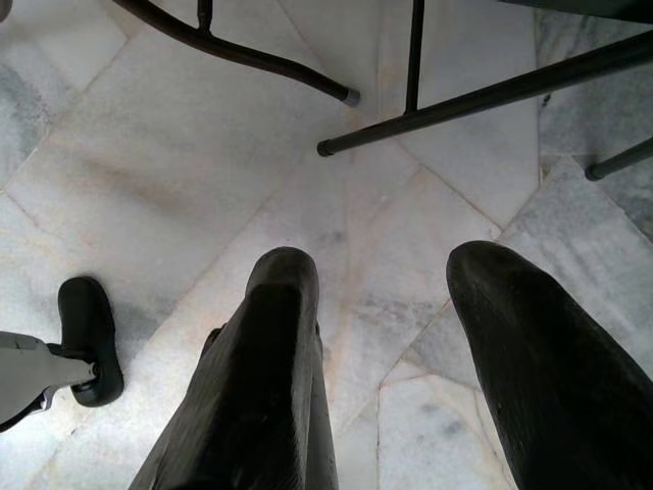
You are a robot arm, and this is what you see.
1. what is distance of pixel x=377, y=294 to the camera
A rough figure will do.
about 0.63 meters
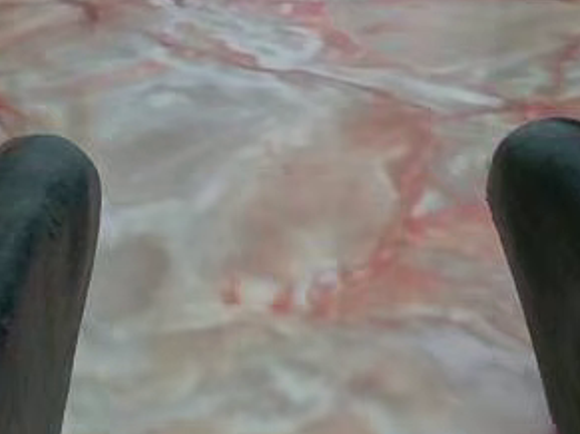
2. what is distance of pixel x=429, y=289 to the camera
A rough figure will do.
about 0.38 meters
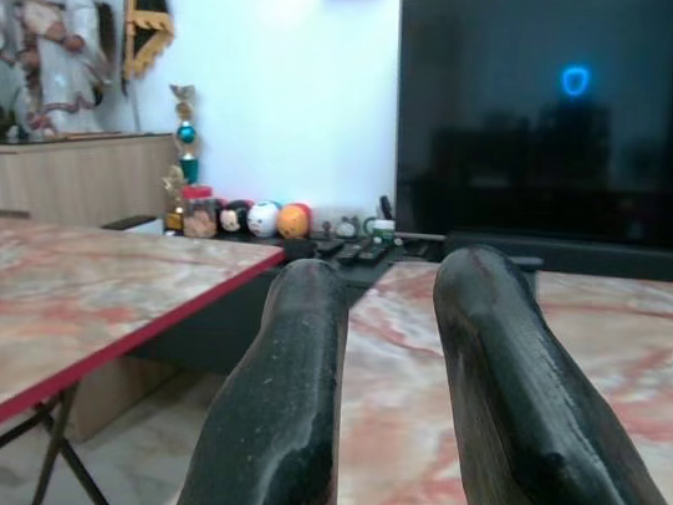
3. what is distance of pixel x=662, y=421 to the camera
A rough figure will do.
about 0.39 meters
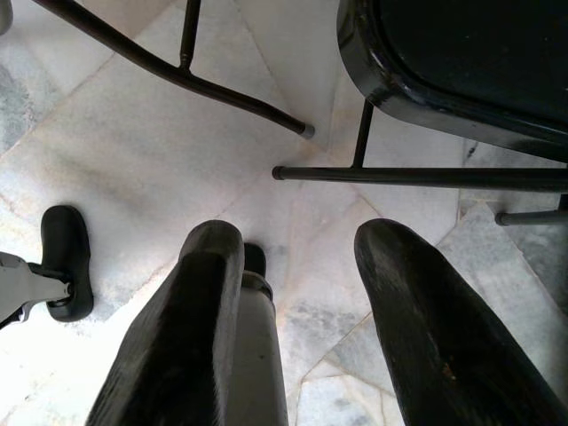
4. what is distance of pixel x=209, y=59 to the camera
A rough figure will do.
about 0.61 meters
